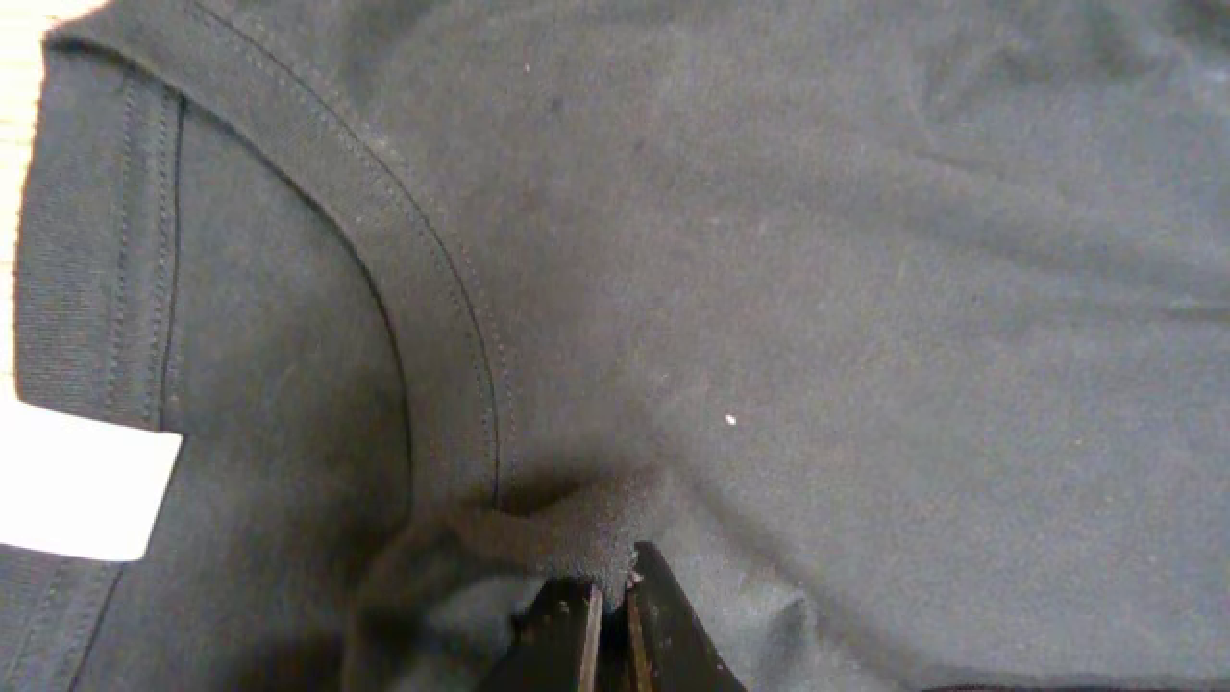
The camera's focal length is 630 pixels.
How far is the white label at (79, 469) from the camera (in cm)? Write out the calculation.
Actual span ≈ 2.9 cm
Edges: (63, 554), (90, 420)
Apparent span = √((90 − 63)² + (554 − 420)²) = 137 px
Distance from the camera = focal length × actual span / apparent span = 630 × 2.9 / 137 = 13.3 cm
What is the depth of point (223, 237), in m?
0.147
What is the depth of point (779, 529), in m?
0.174
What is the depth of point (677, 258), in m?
0.174
